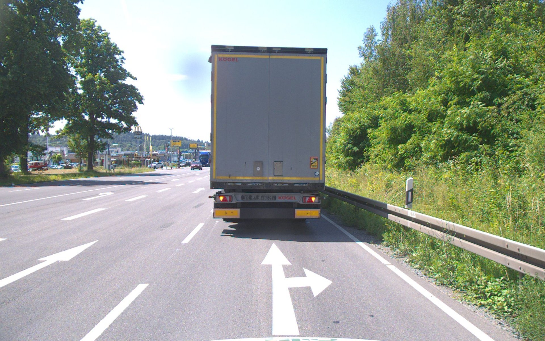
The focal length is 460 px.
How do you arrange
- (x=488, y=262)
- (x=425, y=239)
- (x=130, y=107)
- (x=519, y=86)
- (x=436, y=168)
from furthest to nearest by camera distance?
(x=130, y=107)
(x=436, y=168)
(x=519, y=86)
(x=425, y=239)
(x=488, y=262)

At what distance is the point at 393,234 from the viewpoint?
30.3 ft

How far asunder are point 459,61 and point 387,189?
5.59m

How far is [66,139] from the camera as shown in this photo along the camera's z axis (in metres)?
60.6

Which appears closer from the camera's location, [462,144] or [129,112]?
[462,144]

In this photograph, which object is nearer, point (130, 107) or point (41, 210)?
point (41, 210)

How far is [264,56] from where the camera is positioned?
10011 mm

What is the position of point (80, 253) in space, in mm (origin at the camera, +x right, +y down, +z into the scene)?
(-3384, 1400, 7882)

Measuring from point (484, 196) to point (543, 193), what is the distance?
4.32 feet

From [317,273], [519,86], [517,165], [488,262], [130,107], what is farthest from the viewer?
[130,107]

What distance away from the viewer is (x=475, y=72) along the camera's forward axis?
1649cm

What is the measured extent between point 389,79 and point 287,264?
3301 cm

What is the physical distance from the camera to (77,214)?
43.7ft

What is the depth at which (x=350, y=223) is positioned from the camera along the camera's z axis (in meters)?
12.1

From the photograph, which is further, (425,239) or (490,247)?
(425,239)

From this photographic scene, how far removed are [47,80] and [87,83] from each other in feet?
72.1

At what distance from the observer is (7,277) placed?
20.2 feet

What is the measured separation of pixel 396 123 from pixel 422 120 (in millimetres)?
1234

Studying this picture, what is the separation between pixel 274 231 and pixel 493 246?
18.8 ft

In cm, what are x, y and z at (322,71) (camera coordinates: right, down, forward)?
(101, -204, 1016)

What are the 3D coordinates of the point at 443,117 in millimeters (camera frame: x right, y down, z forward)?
(6479, -1856, 17829)

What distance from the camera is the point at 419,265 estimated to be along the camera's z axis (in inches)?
286

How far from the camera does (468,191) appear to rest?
12.2 m
